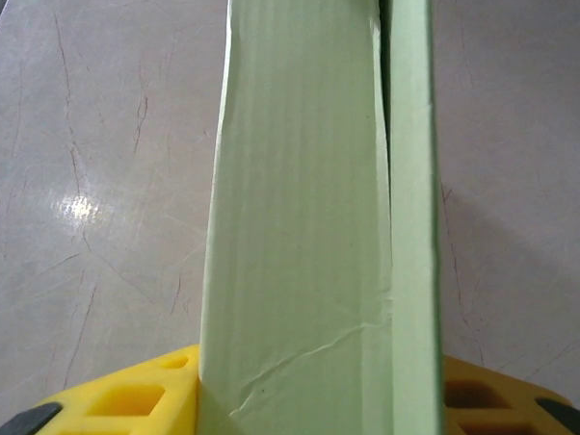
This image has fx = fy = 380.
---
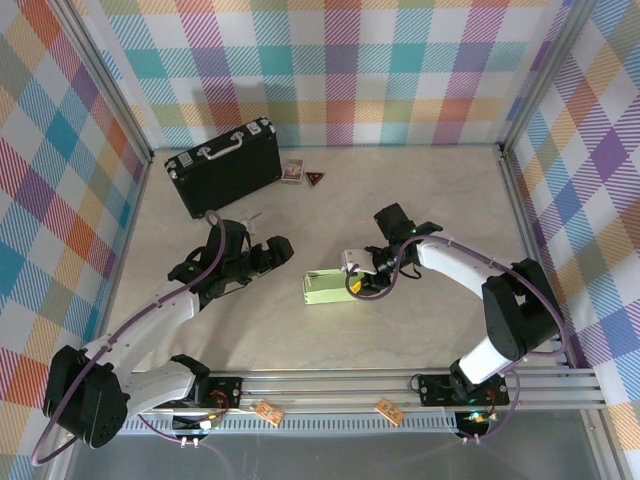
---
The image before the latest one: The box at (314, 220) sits 0.08 m from the camera.
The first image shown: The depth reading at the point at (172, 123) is 0.20 m.
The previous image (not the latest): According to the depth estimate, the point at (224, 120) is 0.08 m from the camera.
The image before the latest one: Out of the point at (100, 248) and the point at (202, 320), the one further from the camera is the point at (100, 248).
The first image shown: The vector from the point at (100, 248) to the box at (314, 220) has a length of 0.14 m.
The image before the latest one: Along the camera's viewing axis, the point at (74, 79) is 0.20 m out.
